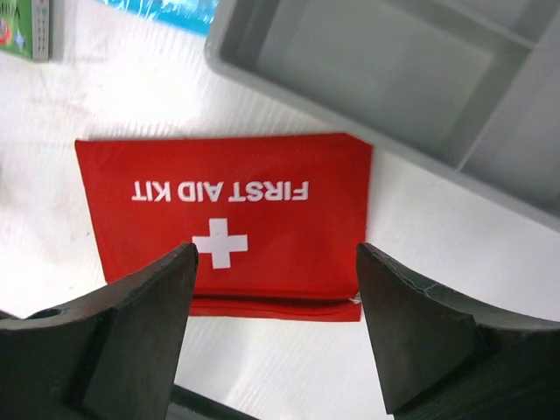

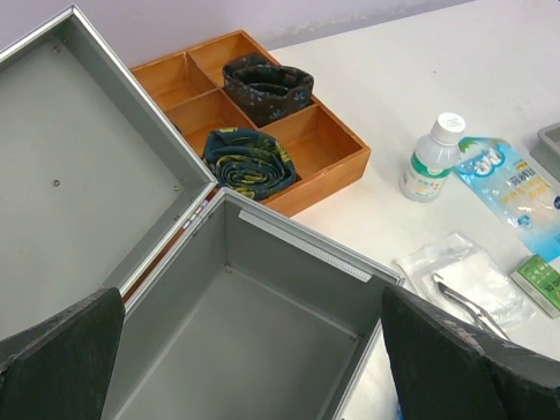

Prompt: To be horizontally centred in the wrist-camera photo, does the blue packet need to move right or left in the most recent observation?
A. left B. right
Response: A

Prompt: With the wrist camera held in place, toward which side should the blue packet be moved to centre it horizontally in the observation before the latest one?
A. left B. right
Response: B

